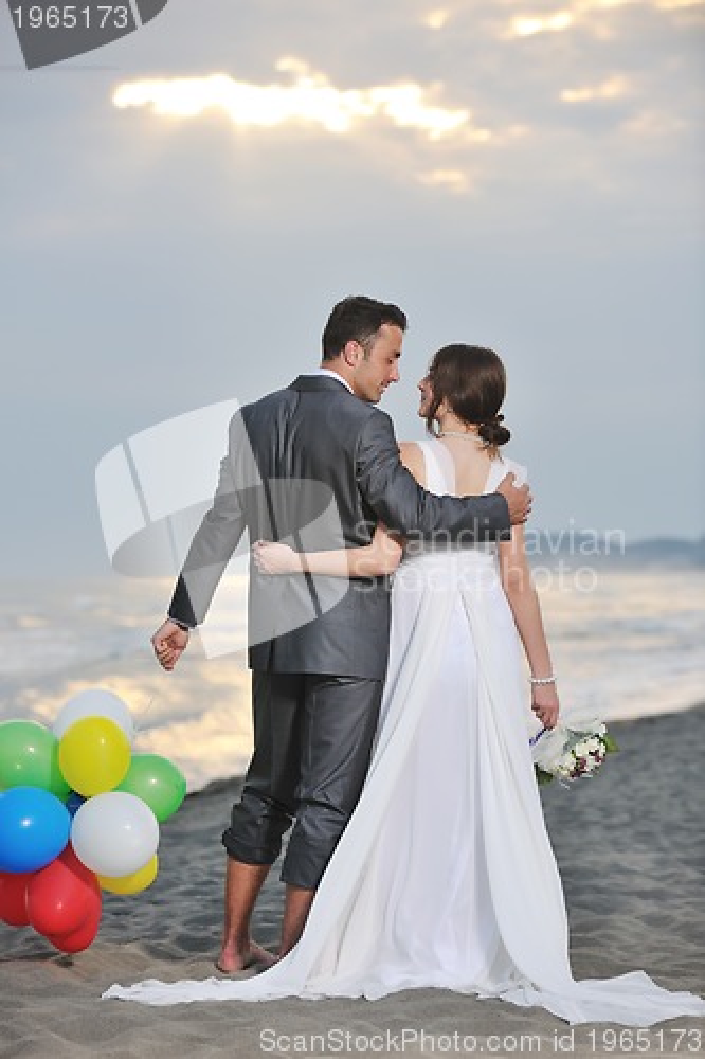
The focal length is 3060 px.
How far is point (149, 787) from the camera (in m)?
8.133
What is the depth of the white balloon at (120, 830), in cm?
765.0
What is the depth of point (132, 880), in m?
8.008
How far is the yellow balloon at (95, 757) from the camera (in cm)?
785.5
